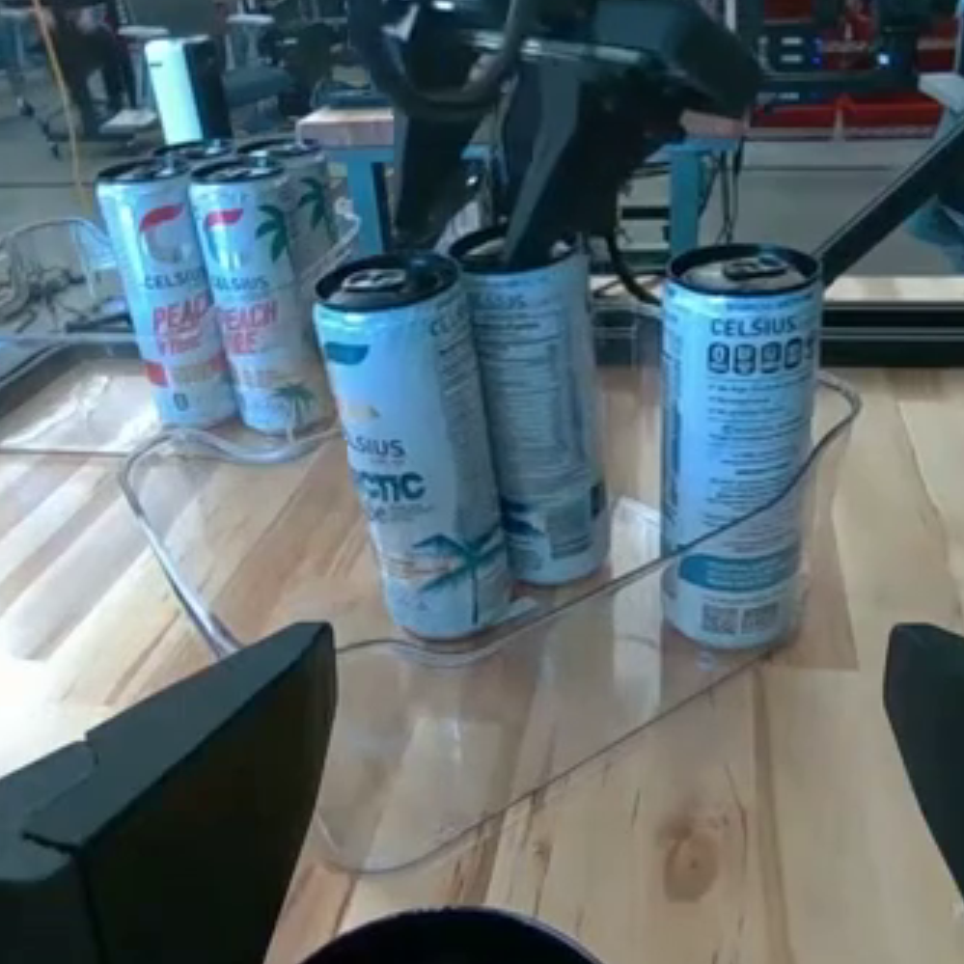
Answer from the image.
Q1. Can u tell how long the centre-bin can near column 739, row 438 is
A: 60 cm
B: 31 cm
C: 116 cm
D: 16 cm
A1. D

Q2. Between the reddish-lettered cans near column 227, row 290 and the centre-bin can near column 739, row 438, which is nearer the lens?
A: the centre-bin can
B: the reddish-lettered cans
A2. A

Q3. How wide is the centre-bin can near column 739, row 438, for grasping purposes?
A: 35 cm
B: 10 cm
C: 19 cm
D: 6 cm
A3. D

